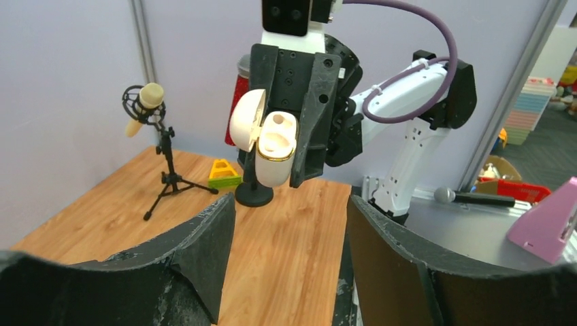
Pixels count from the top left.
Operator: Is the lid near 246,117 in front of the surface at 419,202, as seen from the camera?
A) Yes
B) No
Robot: A)
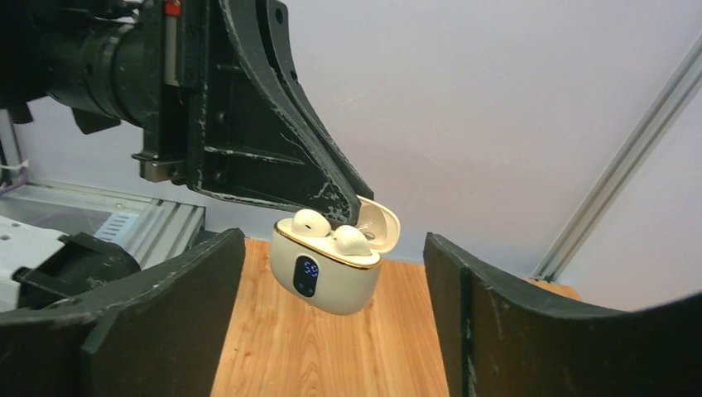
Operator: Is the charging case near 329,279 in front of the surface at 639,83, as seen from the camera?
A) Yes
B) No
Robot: A)
